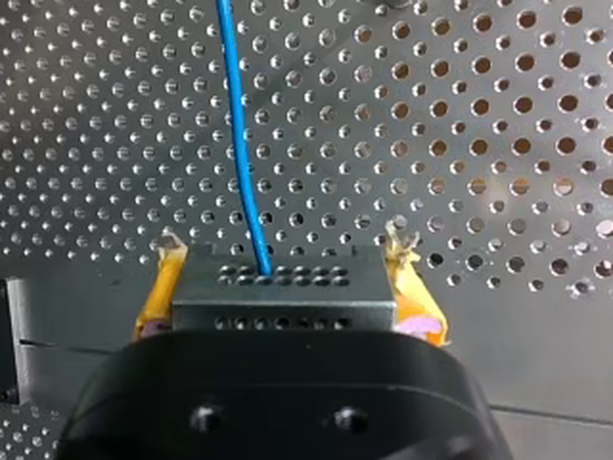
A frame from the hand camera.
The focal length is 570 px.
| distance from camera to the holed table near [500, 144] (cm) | 29.5 |
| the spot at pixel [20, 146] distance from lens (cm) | 39.8 |
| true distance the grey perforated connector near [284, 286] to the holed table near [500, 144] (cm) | 21.6 |
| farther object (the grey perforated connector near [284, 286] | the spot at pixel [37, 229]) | spot at pixel [37, 229] |
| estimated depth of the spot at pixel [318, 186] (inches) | 13.0 |
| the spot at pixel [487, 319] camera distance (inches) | 12.2 |
